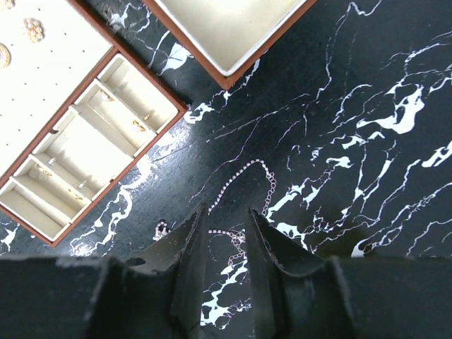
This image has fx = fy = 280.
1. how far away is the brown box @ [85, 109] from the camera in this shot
around 197 mm
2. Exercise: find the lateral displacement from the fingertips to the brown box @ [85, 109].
100 mm left
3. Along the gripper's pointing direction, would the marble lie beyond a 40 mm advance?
yes
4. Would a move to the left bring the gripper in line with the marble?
no
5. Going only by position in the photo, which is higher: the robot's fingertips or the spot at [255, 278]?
the robot's fingertips
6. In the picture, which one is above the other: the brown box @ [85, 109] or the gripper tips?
the brown box @ [85, 109]
